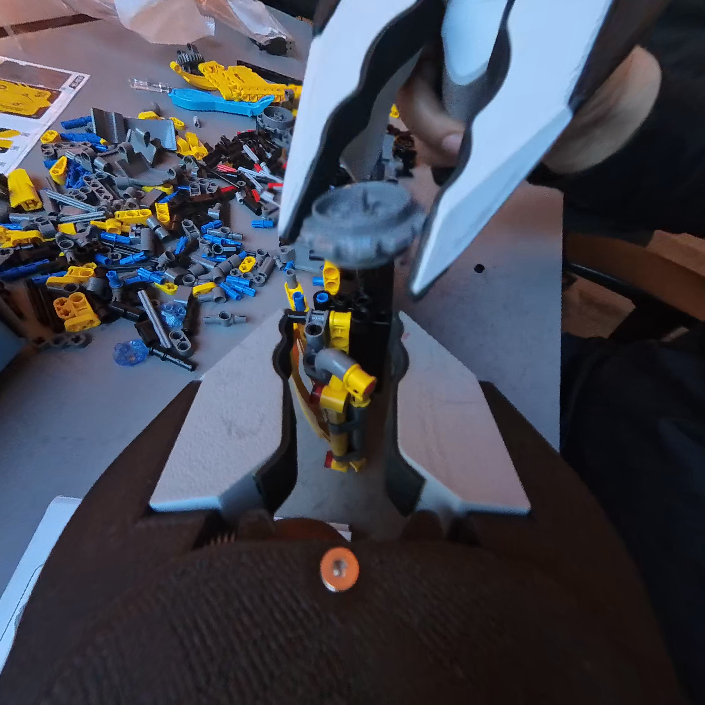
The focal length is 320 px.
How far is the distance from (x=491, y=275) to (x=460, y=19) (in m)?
0.19

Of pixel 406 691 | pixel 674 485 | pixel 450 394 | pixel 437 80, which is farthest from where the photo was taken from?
pixel 674 485

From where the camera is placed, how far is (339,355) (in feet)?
0.34

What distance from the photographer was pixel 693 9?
0.68 meters

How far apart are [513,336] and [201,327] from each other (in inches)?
8.67

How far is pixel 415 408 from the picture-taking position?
8.5cm

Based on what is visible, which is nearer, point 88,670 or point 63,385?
point 88,670

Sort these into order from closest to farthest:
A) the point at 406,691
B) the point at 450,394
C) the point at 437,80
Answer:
the point at 406,691 < the point at 450,394 < the point at 437,80

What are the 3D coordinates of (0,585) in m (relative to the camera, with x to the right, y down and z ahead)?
(-0.128, 0.084, 0.116)

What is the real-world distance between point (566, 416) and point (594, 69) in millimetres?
294

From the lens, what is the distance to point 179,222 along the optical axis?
0.22 meters

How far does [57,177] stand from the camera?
0.21 m

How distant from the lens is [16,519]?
0.13 metres

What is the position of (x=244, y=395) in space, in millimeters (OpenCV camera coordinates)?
(-29, 11, 87)

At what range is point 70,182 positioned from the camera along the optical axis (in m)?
0.22

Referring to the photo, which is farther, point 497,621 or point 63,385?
point 63,385

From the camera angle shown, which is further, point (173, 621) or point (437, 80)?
point (437, 80)

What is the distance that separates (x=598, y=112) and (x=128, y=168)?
11.81 inches

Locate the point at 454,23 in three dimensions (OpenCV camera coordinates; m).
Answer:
(0.038, -0.124, 0.119)

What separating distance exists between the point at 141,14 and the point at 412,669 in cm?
47.8

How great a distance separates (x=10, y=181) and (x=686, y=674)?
20.80 inches

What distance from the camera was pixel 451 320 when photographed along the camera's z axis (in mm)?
243

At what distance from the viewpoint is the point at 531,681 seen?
0.04 meters
